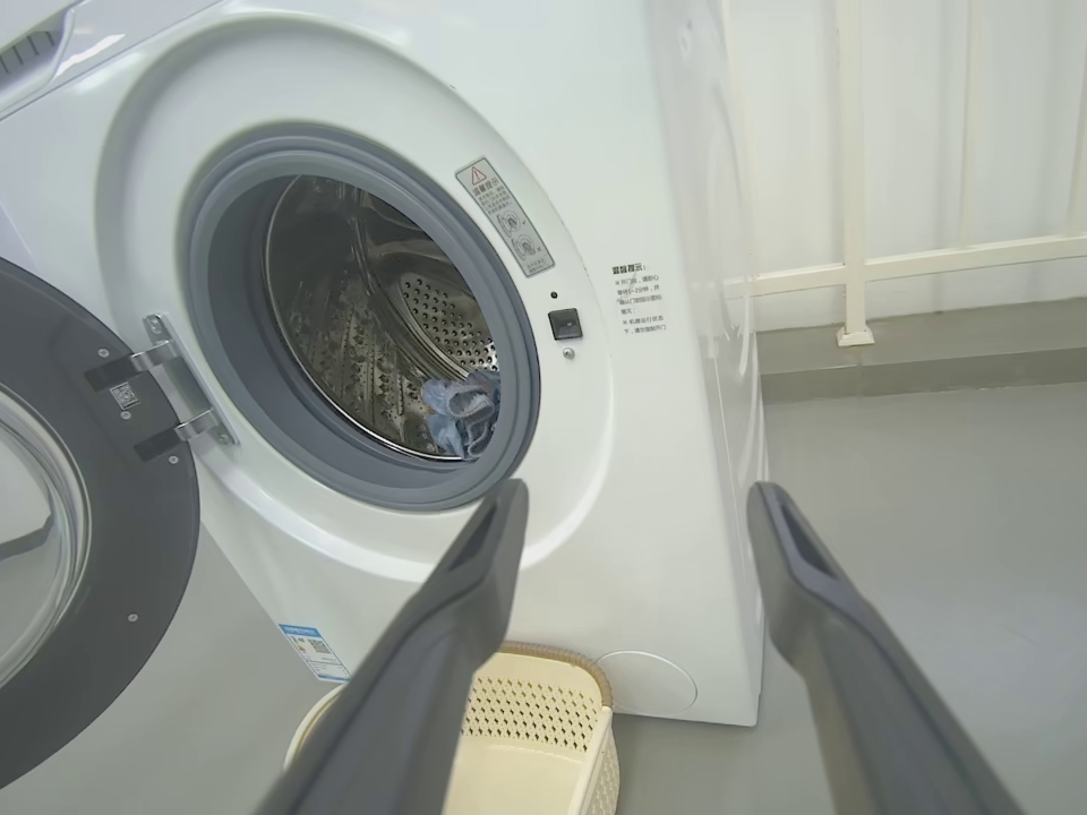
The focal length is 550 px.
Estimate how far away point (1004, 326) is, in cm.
103.0
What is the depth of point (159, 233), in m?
0.437
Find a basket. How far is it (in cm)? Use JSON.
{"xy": [533, 768], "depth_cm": 57.0}
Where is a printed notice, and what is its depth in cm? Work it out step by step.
Location: (478, 177)
Edge pixels: (470, 165), (544, 270)
Size in the image = √((544 - 470)² + (270 - 165)²) = 128 px
Physical size ≈ 8.0 cm
Depth = focal length · physical size / size in the image = 550 · 8.0 / 128 = 34.4 cm
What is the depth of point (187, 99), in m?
0.367
